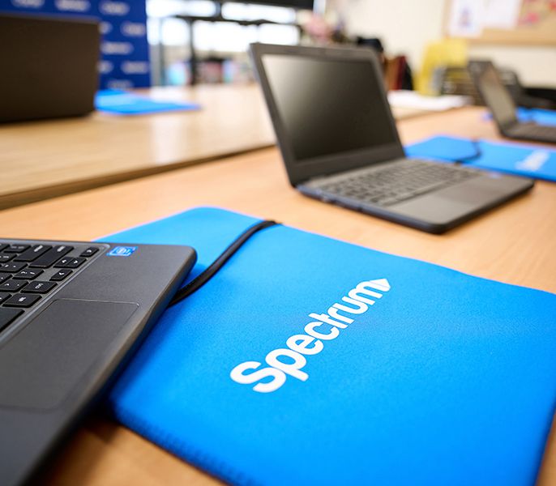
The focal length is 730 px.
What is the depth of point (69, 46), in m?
1.158
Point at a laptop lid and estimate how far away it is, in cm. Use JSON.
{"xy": [326, 108], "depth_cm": 93.9}
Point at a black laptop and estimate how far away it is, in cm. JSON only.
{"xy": [363, 141], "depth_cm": 97.9}
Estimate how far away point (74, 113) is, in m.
1.221
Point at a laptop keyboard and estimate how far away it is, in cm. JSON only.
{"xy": [398, 181], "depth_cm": 90.2}
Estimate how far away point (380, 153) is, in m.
0.994
